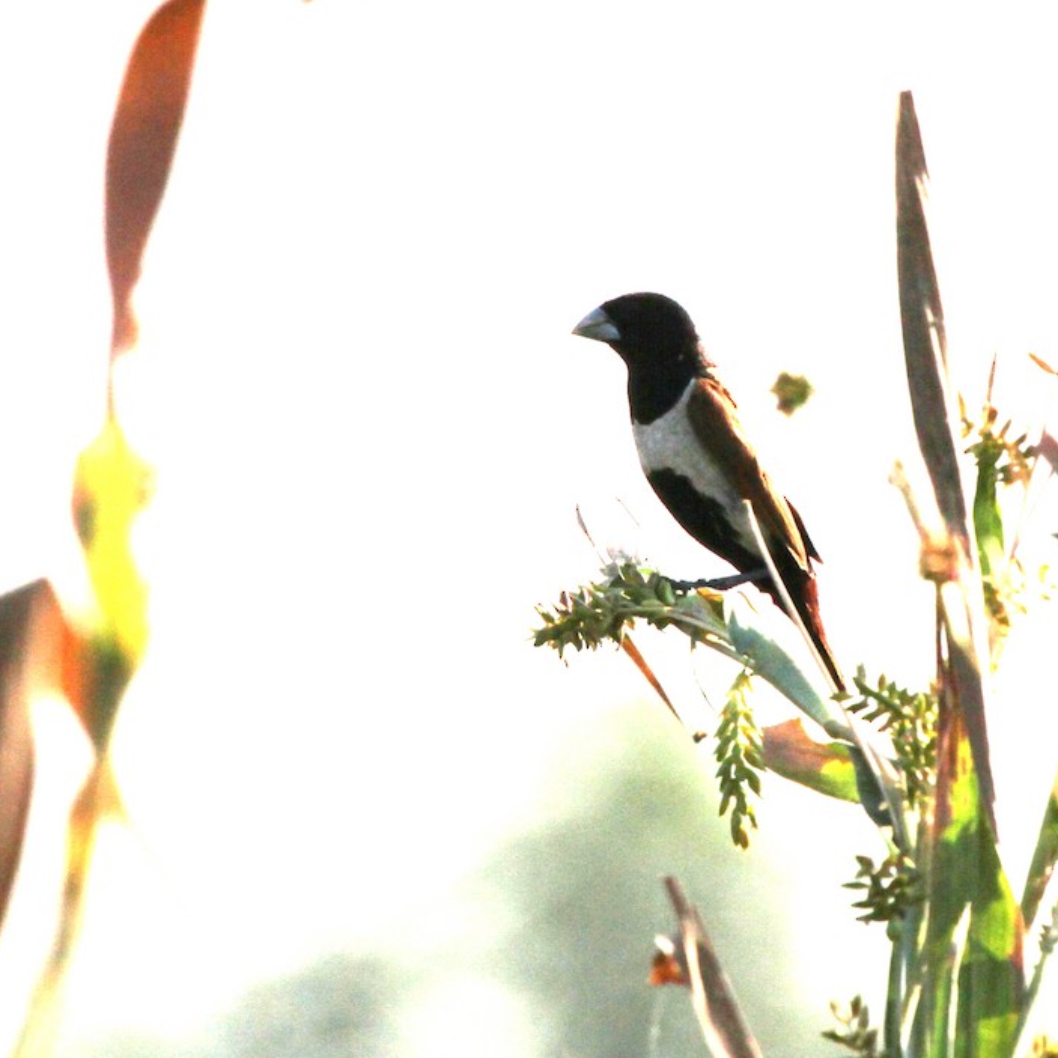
What's the camera's distance to the green leaf seen at (965, 921)?
88.7 centimeters
the camera and the point at (811, 759) less than 40 centimeters apart?
No
Tell me the distance between the green leaf seen at (965, 921) and the point at (963, 873).
1.3 centimeters
60 centimeters — is the point at (146, 86) closer than that to the camera?
No
So how far is the point at (146, 86) from the point at (938, 860)?
28.3 centimeters
